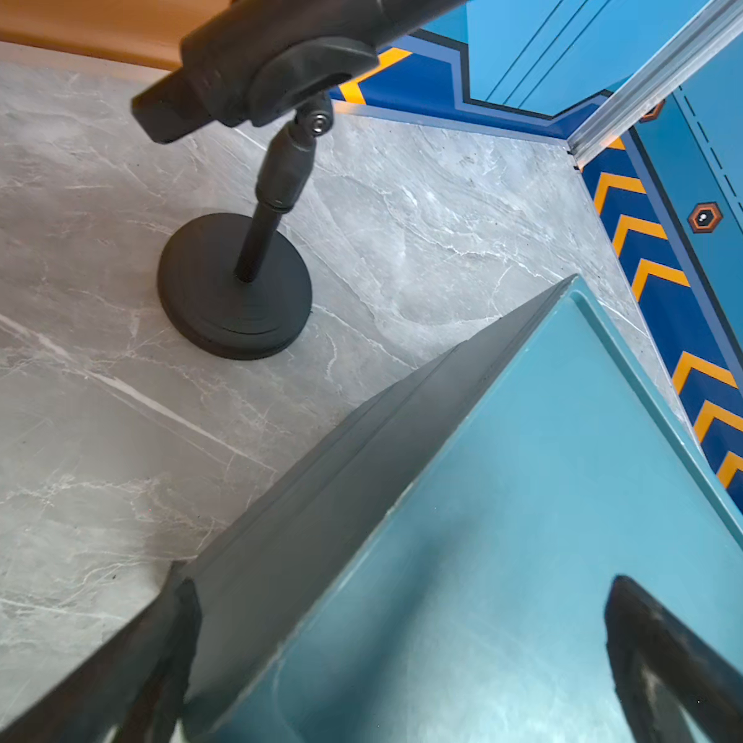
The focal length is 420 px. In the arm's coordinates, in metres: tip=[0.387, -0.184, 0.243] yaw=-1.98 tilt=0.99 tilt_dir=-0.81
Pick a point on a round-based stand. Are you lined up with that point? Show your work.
Round-based stand: at (234, 289)
Going straight down, the gripper lands at: (343, 590)
Gap right in the picture ≈ -0.031 m
Gap up in the picture ≈ 0.185 m
Picture right, in the arm's axes = (cos(yaw), sin(yaw)) = (cos(-1.98), sin(-1.98)) = (-0.398, -0.917)
Picture up, in the arm's axes = (-sin(yaw), cos(yaw)) = (0.917, -0.398)
Move = gap right · picture right + gap up · picture up = -0.031 · (-0.398, -0.917) + 0.185 · (0.917, -0.398) = (0.182, -0.045) m
New position = tip + move = (0.387, -0.184) + (0.182, -0.045) = (0.569, -0.229) m
Distance to move = √(0.182² + (-0.045)²) = 0.187 m
Lined up (within 0.02 m)? 0.187 ≥ 0.02, so no
